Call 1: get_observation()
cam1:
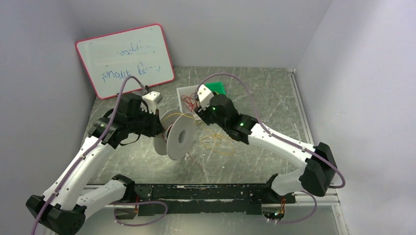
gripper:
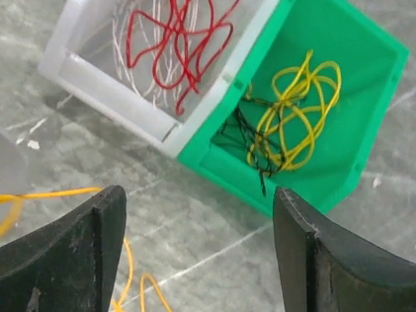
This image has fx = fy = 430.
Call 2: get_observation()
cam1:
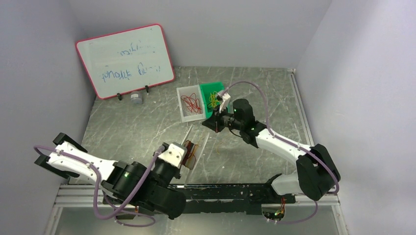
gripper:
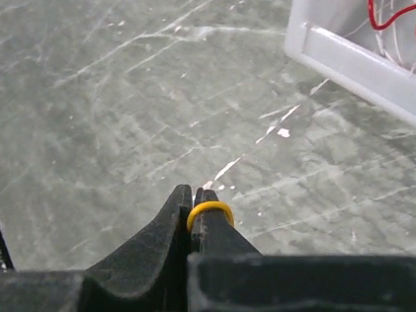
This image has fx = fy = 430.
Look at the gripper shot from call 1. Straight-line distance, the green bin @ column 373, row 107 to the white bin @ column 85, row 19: 234 mm.
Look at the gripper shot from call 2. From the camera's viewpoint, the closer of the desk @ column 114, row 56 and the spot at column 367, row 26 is the spot at column 367, row 26.
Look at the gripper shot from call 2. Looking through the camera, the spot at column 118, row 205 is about 354 mm away.
